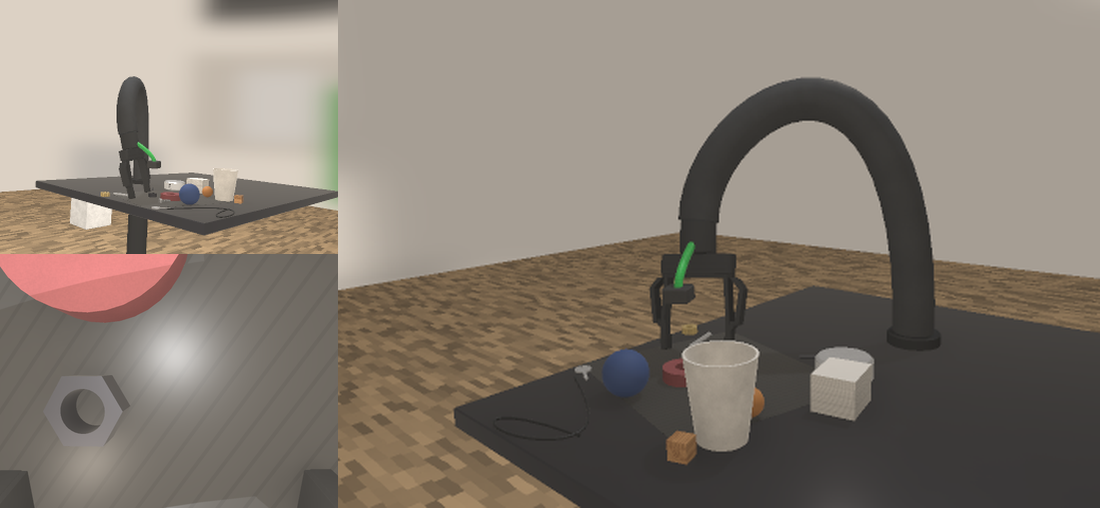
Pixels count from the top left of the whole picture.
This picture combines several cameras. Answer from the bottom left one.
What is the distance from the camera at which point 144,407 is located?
10.3cm

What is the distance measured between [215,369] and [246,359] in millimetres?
13

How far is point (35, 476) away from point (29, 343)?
5.7 centimetres

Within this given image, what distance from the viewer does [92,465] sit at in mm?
106

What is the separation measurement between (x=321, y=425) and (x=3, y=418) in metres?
0.132

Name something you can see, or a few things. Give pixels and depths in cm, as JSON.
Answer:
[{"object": "nut", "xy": [70, 418], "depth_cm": 9.7}]

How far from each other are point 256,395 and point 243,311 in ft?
0.110

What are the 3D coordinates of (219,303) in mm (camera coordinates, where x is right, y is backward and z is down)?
(20, -99, -31)

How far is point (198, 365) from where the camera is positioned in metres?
0.101

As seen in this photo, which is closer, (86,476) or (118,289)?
(118,289)

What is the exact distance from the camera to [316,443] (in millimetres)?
100

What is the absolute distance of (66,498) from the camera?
107 mm

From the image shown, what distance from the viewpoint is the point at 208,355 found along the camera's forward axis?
10.1 centimetres

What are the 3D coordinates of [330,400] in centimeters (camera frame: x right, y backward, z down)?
(6.4, -9.9, 0.8)

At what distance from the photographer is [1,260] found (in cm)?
8.4

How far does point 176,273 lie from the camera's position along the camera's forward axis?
0.094m
